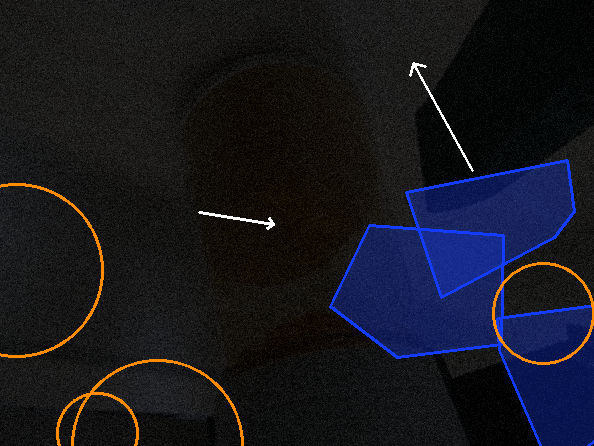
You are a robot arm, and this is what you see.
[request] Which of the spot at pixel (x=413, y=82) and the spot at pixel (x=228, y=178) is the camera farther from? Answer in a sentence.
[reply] Comparing the spot at pixel (x=413, y=82) with the spot at pixel (x=228, y=178), the object at greater depth is the spot at pixel (x=413, y=82).
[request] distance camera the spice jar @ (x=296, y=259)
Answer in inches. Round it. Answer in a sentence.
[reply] From the viewpoint of this photo, the spice jar @ (x=296, y=259) is 5 in away.
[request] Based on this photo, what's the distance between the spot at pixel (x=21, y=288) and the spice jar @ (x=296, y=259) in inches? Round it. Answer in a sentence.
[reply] The actual distance between the spot at pixel (x=21, y=288) and the spice jar @ (x=296, y=259) is close to 9 in.
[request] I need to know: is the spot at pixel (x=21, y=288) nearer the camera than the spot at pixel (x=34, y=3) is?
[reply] no
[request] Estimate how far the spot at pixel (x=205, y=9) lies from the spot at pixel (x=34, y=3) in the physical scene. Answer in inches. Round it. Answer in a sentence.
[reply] The actual distance between the spot at pixel (x=34, y=3) and the spot at pixel (x=205, y=9) is close to 2 in.
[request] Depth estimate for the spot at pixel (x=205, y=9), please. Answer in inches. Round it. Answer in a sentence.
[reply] The spot at pixel (x=205, y=9) lies at roughly 6 in from the camera.
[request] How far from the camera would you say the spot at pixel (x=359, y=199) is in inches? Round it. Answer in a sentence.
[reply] The camera's distance to the spot at pixel (x=359, y=199) comes out to 6 in.
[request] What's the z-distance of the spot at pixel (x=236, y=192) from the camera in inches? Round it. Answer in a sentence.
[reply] The picture puts the spot at pixel (x=236, y=192) at a depth of 6 in.
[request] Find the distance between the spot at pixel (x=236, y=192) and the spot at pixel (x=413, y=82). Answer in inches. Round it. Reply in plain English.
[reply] Straight-line distance, the spot at pixel (x=236, y=192) to the spot at pixel (x=413, y=82): 4 in.
